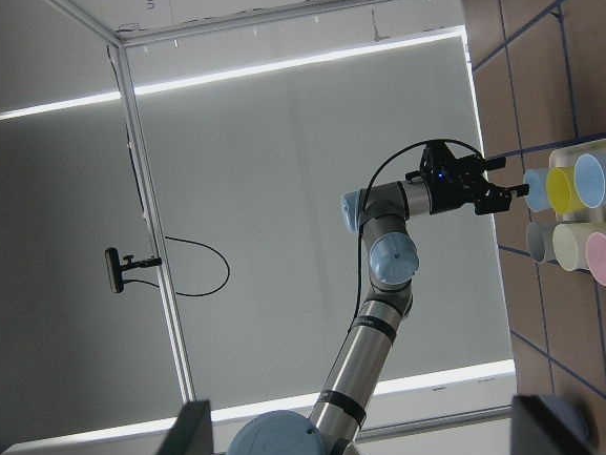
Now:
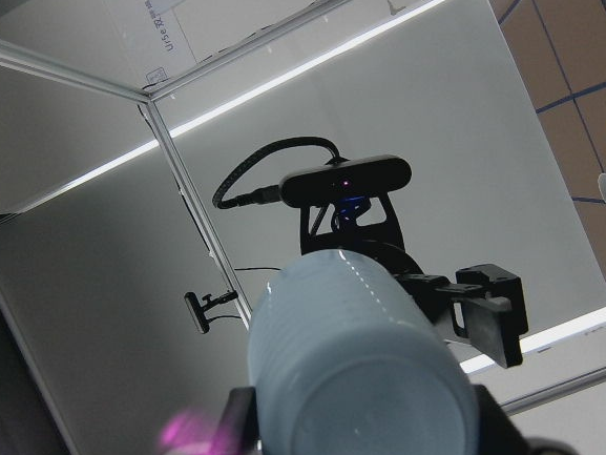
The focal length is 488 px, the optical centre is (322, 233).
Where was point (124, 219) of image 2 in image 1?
[57, 164]
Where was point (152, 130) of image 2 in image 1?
[116, 79]
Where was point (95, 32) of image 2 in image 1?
out of view
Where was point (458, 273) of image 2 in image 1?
moved
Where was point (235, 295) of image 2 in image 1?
[159, 262]
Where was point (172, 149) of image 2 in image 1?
[133, 105]
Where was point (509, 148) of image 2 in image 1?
hidden
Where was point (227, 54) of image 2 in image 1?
[212, 23]
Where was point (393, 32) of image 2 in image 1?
[373, 56]
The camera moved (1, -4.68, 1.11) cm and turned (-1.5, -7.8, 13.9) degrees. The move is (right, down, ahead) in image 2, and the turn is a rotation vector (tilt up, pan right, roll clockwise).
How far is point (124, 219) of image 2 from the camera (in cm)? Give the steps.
In image 1: (57, 164)
Lens distortion: small
Without the rotation = (57, 164) rotated by (1.5, 7.8, -13.9) degrees = (127, 210)
Disparity in y = 210 − 219 = -9 px, too small to triangulate
Estimated depth ≈ 251.2 cm
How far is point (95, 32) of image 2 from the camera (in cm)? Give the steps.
In image 1: out of view, so can't triangulate
Estimated depth ≈ 246.0 cm
